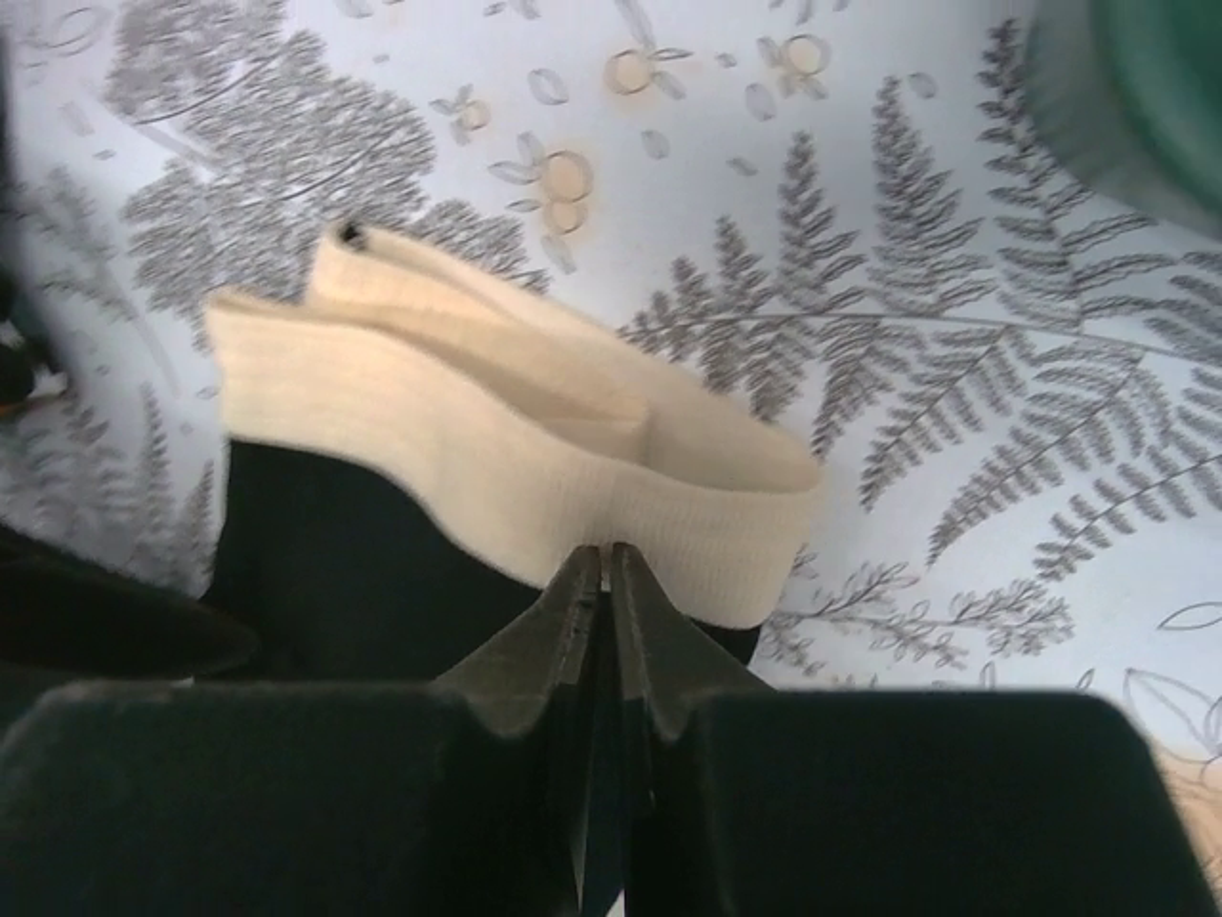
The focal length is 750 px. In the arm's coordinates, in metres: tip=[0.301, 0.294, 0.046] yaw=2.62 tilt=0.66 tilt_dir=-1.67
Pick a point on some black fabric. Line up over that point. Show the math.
Black fabric: at (350, 587)
Spot straight below the gripper: (645, 514)
Error right in the picture ≈ -0.077 m
Error up in the picture ≈ -0.026 m
Picture right, in the arm's axes = (cos(yaw), sin(yaw)) = (cos(2.62), sin(2.62)) = (-0.867, 0.498)
Picture up, in the arm's axes = (-sin(yaw), cos(yaw)) = (-0.498, -0.867)
Move = error right × picture right + error up × picture up = -0.077 × (-0.867, 0.498) + (-0.026) × (-0.498, -0.867) = (0.080, -0.016) m
Target = tip + move = (0.301, 0.294) + (0.080, -0.016) = (0.381, 0.278) m
Length of the move = √(0.080² + (-0.016)²) = 0.082 m
Lined up already (within 0.02 m)? 0.082 ≥ 0.02, so no
